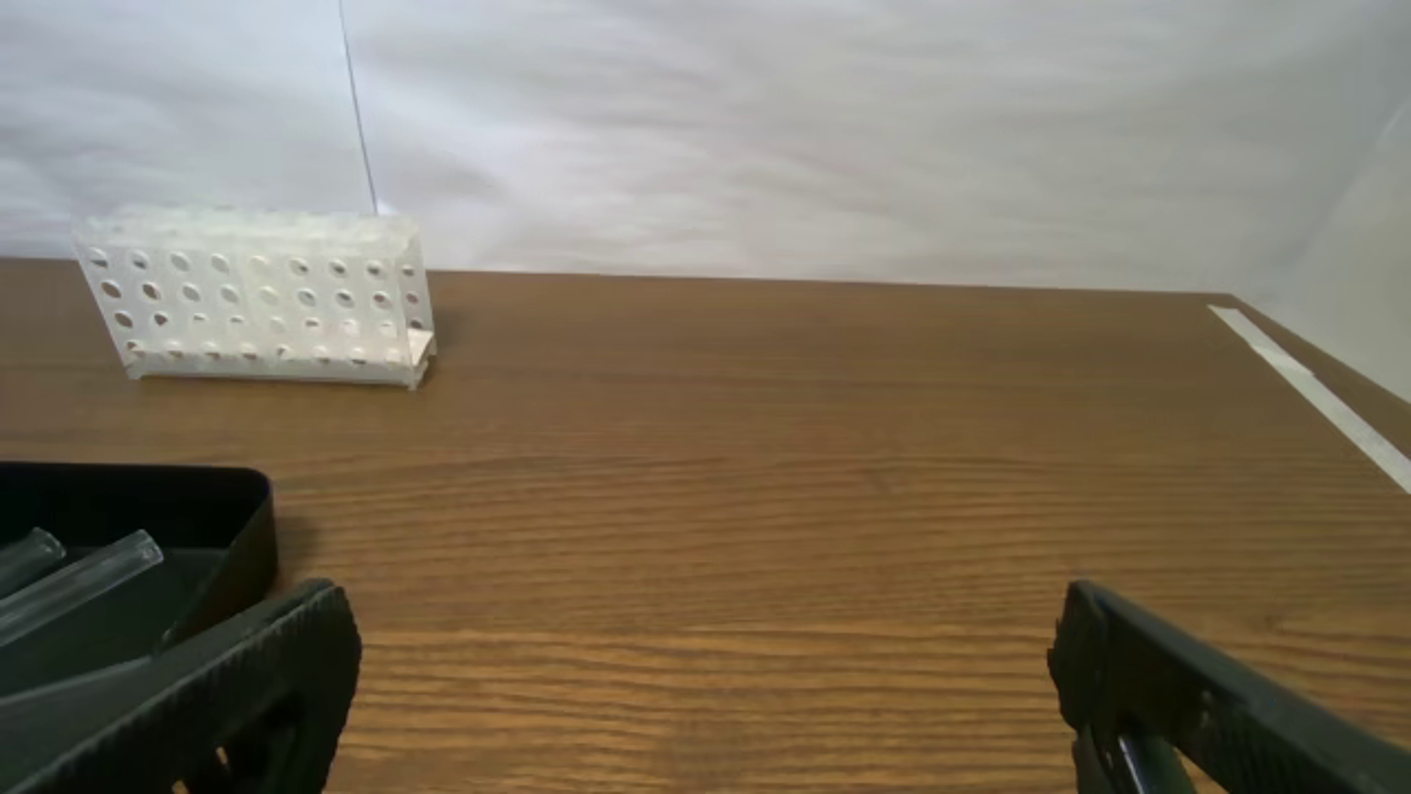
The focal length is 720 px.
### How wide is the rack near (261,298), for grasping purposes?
Best guess: 10.1 cm.

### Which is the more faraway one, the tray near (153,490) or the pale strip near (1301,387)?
The pale strip is deeper.

